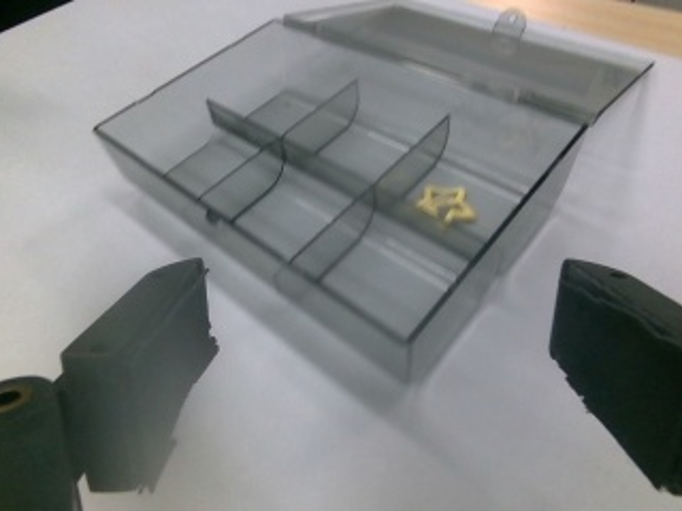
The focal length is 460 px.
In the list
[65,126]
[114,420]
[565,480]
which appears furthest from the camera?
[65,126]

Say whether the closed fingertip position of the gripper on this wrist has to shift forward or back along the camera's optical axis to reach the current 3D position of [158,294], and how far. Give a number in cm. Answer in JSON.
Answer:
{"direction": "back", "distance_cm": 3.2}

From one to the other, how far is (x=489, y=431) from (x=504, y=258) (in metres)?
0.06

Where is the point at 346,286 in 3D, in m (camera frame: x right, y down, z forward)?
(0.002, 0.013, 0.198)

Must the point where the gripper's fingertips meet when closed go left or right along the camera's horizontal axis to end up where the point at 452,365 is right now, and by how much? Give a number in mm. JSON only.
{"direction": "right", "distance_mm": 33}

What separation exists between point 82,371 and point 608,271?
90 mm

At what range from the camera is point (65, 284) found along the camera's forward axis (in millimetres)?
216

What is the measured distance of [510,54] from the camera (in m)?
0.29

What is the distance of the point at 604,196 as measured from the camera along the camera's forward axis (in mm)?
214

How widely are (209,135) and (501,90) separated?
0.522 feet

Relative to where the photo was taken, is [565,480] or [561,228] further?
[561,228]

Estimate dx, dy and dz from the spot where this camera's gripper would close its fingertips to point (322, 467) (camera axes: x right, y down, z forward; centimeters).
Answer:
(-1.4, 6.5, 4.3)

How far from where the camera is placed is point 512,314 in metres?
0.18

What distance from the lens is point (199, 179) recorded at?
25.1 cm

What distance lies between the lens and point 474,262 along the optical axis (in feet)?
0.47

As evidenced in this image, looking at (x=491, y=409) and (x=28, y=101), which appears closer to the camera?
(x=491, y=409)

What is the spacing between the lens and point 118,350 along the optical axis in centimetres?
6.4

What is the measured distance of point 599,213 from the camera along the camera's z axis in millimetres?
209

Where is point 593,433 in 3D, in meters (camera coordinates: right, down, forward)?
(0.084, 0.059, 0.153)

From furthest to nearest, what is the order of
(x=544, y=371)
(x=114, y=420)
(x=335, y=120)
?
(x=335, y=120)
(x=544, y=371)
(x=114, y=420)

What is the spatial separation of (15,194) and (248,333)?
0.577 feet

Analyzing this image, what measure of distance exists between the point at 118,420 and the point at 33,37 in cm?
44.4

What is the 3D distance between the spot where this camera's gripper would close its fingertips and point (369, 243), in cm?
9.8

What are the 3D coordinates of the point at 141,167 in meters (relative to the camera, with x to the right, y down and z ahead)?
(-0.085, -0.038, 0.196)

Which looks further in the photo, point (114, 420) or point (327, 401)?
point (327, 401)

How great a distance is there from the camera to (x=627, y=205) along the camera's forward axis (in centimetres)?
21.0

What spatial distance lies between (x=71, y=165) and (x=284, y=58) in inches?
5.58
